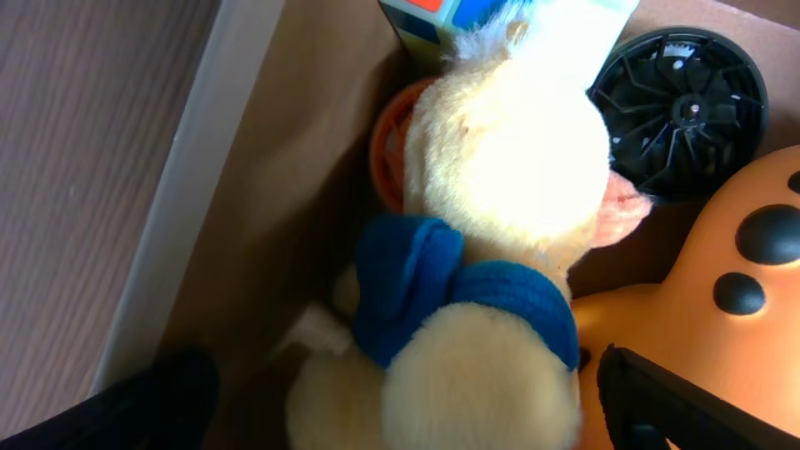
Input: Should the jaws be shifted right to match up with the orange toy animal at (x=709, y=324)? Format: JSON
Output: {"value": true}
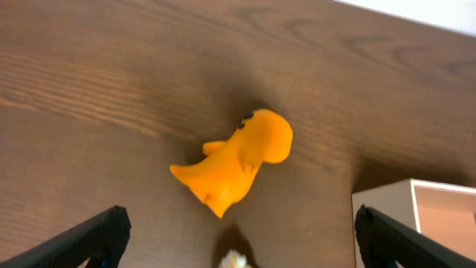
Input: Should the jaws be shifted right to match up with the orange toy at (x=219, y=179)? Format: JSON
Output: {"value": false}
